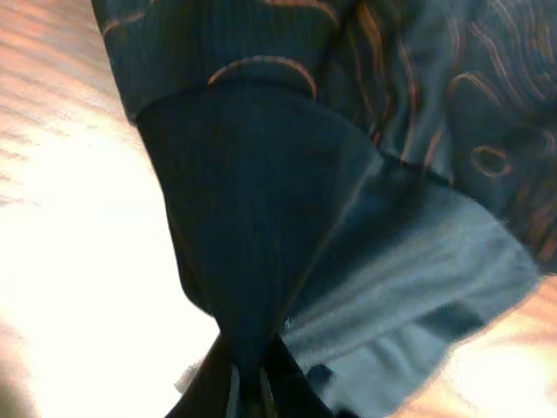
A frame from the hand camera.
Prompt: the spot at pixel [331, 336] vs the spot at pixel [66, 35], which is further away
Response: the spot at pixel [331, 336]

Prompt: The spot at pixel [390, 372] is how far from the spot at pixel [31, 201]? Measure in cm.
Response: about 20.9 cm

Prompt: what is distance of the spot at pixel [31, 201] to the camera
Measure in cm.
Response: about 13.9 cm

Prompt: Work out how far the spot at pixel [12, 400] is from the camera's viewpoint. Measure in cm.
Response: about 16.4 cm

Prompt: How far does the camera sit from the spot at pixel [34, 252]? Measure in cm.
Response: about 14.5 cm

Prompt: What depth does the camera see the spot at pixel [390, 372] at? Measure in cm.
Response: about 22.7 cm

